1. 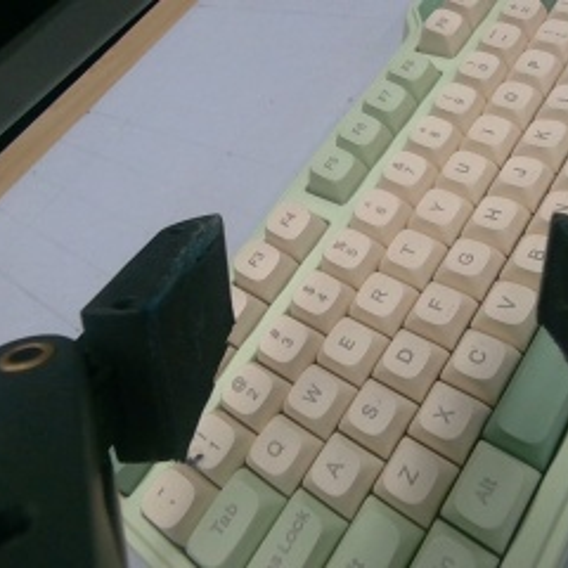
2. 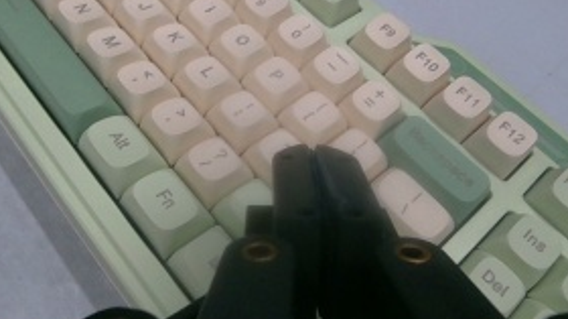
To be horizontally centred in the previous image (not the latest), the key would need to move left.
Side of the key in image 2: left.
